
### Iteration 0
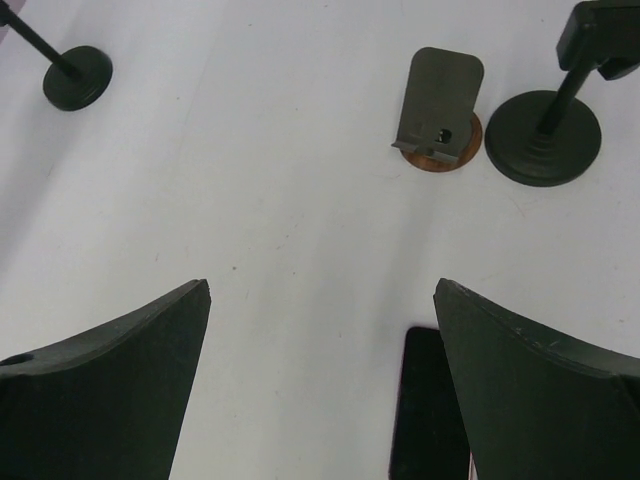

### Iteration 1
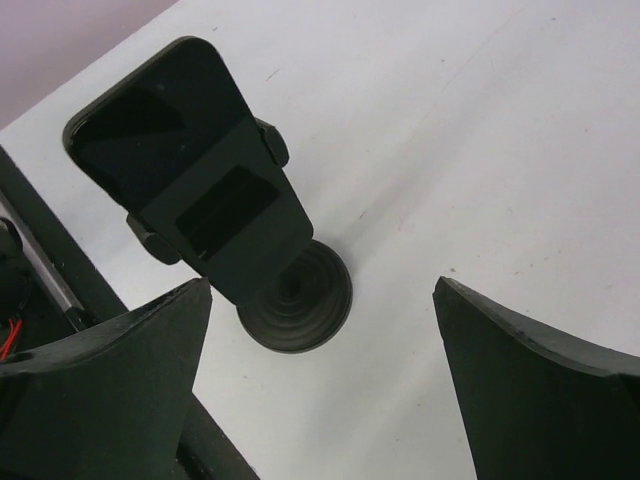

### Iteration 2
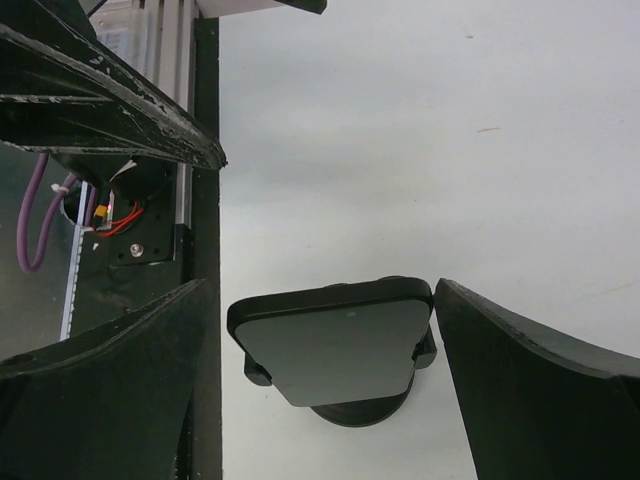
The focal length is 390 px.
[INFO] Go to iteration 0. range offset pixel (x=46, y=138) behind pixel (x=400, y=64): 8.9 centimeters
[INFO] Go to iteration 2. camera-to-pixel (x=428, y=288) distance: 13.4 centimeters
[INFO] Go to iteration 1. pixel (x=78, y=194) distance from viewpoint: 47.1 centimeters
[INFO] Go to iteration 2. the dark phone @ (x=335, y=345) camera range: 15.9 centimeters
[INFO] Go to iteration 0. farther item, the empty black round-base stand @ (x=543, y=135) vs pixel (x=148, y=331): The empty black round-base stand @ (x=543, y=135)
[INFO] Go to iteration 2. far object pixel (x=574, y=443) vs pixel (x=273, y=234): Pixel (x=273, y=234)
